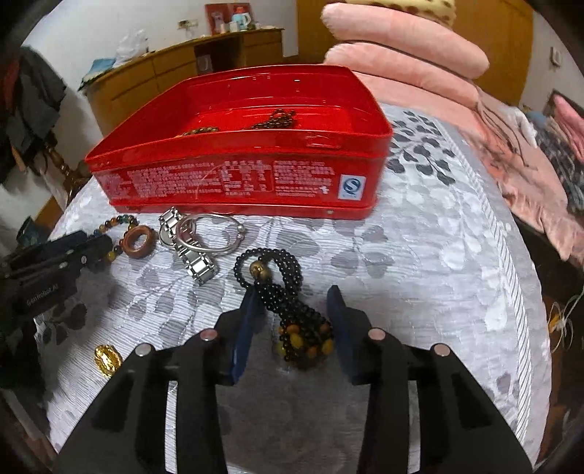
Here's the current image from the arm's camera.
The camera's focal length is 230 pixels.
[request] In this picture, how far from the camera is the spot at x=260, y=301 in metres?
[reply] I'd estimate 0.122 meters.
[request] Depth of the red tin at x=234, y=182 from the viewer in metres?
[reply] That's 0.139 meters.
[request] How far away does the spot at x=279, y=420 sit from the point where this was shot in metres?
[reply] Close to 0.085 meters.
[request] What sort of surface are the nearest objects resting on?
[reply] They are resting on a table covered with a grey, leaf-patterned cloth.
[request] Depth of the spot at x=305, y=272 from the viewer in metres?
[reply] It's roughly 0.135 meters from the lens.
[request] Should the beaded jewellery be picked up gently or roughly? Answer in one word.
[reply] Gently
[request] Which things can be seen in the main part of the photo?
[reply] There is a red open container, a dark beaded piece of jewellery, some other bracelets or rings, and a black gripper.
